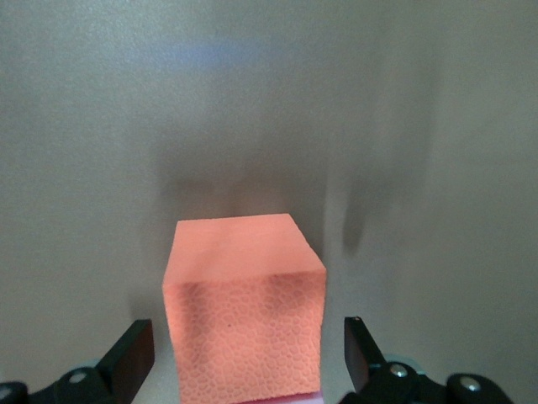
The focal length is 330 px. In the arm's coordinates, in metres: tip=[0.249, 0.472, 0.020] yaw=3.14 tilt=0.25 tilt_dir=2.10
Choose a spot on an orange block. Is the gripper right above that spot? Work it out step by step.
Orange block: at (244, 285)
Going straight down, the gripper lands at: (249, 321)
Error right in the picture ≈ -0.004 m
Error up in the picture ≈ 0.044 m
Picture right, in the arm's axes = (cos(yaw), sin(yaw)) = (cos(3.14), sin(3.14)) = (-1.000, 0.002)
Picture up, in the arm's axes = (-sin(yaw), cos(yaw)) = (-0.002, -1.000)
Move = error right · picture right + error up · picture up = -0.004 · (-1.000, 0.002) + 0.044 · (-0.002, -1.000) = (0.004, -0.044) m
Goal = tip + move = (0.249, 0.472) + (0.004, -0.044) = (0.253, 0.428) m
Length of the move = √(0.004² + (-0.044)²) = 0.044 m
Lined up (within 0.02 m)? 0.044 ≥ 0.02, so no
